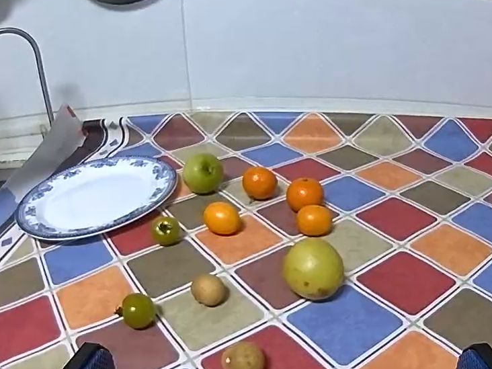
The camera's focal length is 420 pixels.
<question>In a swap of the green tomato located at [139, 312] and the yellow-green fruit located at [311, 264], is the green tomato located at [139, 312]'s trip across the image toward the left or right?</question>
<answer>Right.</answer>
<question>Suppose the frame gets spun around a half turn. Would the green tomato located at [139, 312] then be to the right or left of the yellow-green fruit located at [311, 264]?</question>
<answer>Right.</answer>
